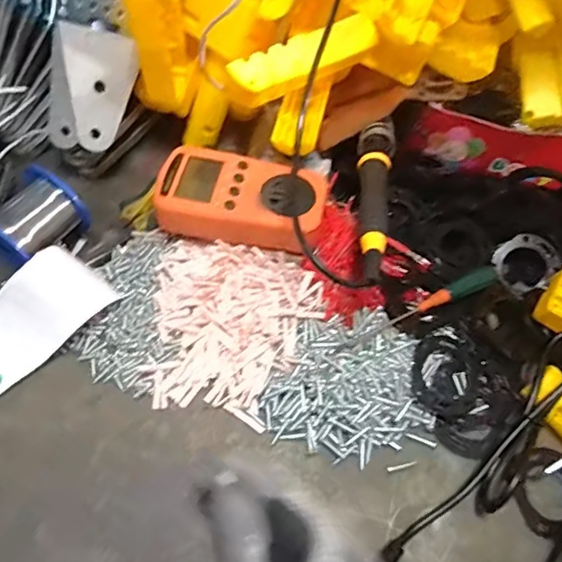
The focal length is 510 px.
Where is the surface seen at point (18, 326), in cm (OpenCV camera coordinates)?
(-19.0, 3.3, 37.0)

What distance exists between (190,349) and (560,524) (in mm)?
277

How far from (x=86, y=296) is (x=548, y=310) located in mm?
340

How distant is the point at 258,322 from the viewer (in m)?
0.387

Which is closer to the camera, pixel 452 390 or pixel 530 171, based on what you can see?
pixel 452 390

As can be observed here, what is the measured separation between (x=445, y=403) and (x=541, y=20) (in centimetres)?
29.5

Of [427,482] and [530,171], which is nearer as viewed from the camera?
[427,482]

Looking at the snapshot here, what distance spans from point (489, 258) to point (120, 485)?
327 mm

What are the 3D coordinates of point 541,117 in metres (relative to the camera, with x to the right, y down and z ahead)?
(0.232, -0.145, 0.454)

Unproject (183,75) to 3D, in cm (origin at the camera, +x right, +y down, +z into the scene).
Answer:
(-8.4, -17.6, 43.8)

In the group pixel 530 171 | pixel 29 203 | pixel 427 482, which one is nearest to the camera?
pixel 427 482

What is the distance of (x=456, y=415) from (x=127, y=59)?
372 millimetres

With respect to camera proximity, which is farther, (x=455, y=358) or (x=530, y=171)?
(x=530, y=171)

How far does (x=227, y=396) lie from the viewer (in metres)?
0.368

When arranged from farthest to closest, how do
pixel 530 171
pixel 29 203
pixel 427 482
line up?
pixel 530 171
pixel 29 203
pixel 427 482

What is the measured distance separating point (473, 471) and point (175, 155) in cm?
32.1

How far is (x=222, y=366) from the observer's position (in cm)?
37.5

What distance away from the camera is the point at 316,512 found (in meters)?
0.230

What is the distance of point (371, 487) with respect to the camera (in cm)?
34.9

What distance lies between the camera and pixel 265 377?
0.372 meters

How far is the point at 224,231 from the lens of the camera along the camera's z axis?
387mm

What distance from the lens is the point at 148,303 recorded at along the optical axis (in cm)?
39.4

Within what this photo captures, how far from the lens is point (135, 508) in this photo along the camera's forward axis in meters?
0.335
